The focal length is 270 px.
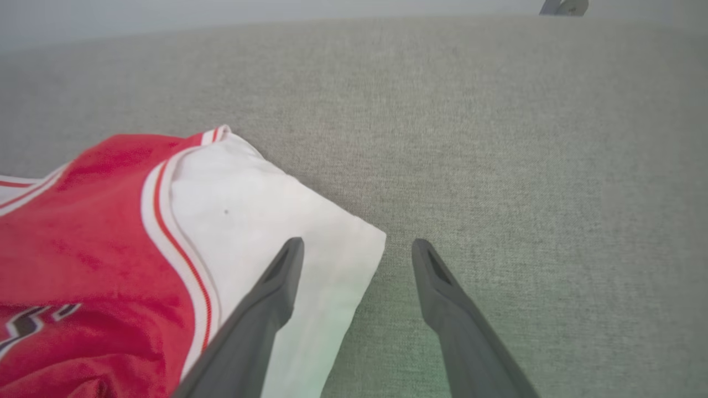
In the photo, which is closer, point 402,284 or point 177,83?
point 402,284

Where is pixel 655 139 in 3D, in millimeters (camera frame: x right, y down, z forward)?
(190, -37, 165)

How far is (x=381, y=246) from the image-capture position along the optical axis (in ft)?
0.459

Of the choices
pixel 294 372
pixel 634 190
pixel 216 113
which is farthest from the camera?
pixel 216 113

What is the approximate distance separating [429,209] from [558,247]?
68 millimetres

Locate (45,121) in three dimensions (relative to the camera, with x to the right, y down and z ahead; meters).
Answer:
(-0.250, -0.063, 0.211)

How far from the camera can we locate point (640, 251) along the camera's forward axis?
0.138 m

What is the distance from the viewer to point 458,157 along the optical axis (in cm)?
16.6

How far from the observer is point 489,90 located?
0.187 m

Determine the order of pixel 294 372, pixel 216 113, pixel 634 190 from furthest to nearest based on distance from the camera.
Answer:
pixel 216 113, pixel 634 190, pixel 294 372

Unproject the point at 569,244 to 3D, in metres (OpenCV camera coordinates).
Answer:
(0.113, 0.024, 0.142)

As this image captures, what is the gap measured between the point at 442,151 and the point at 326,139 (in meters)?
0.073

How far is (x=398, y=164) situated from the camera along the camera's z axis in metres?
0.167

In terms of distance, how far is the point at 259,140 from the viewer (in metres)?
0.181

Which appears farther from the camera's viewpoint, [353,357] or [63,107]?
[63,107]

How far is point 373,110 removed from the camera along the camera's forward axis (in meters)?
0.186

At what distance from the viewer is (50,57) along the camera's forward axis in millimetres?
262

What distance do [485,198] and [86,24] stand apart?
581 mm

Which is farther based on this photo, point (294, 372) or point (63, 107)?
point (63, 107)

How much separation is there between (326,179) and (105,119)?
0.183m

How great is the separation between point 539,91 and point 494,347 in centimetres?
18.8

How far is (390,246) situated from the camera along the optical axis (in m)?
0.147

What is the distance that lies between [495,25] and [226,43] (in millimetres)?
227
